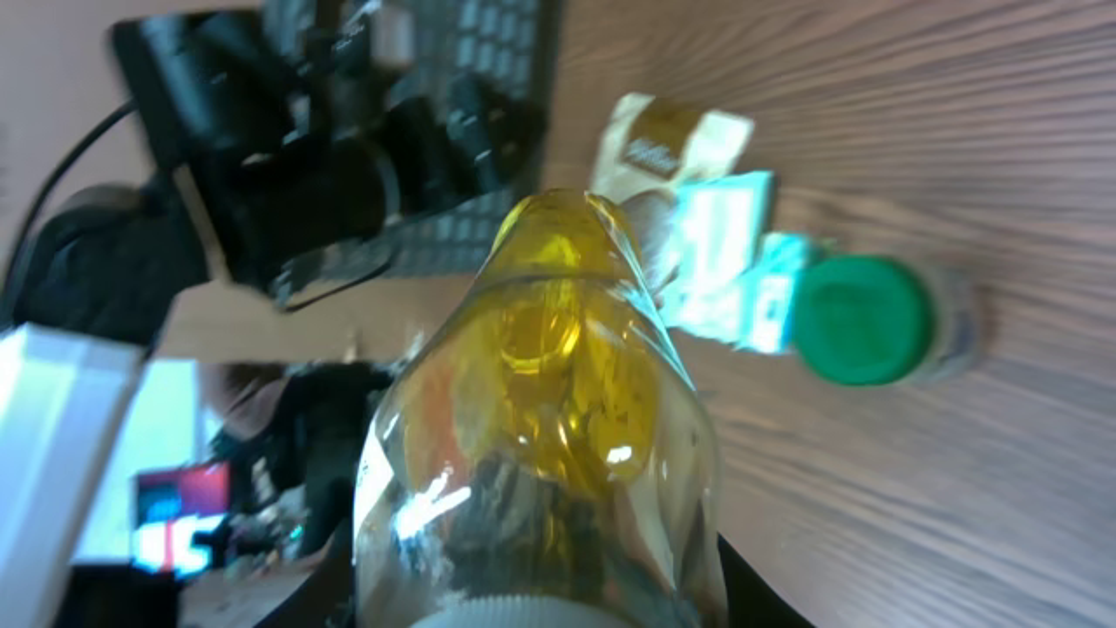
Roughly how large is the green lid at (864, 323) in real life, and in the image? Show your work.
Real span ≈ 6.1 cm
Edges: (864, 257), (864, 384)
Apparent span = 384 - 257 = 127 px
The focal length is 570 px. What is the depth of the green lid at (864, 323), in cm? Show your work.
Distance = focal length × real span / apparent span = 570 × 6.1 / 127 = 27.4 cm
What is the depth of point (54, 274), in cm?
24.7
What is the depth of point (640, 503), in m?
0.068
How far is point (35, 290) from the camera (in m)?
0.246
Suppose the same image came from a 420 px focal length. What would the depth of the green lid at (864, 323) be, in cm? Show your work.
Distance = focal length × real span / apparent span = 420 × 6.1 / 127 = 20.2 cm
